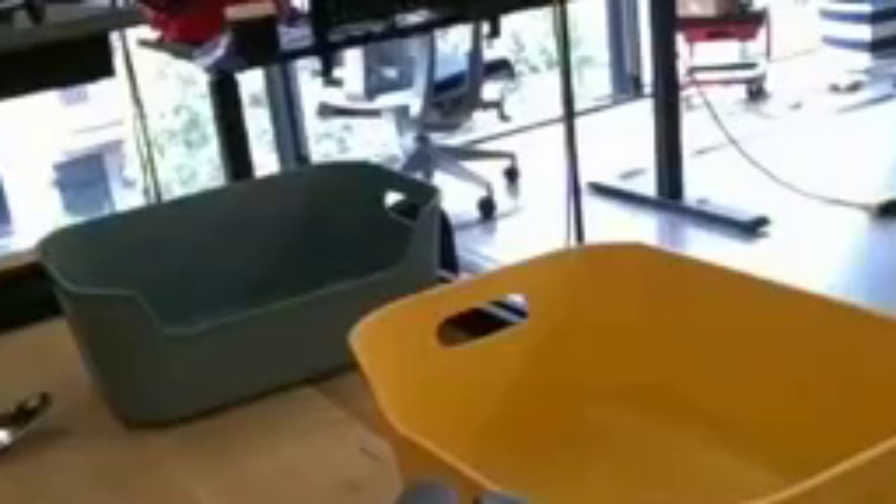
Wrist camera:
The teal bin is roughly 19.1 cm across.
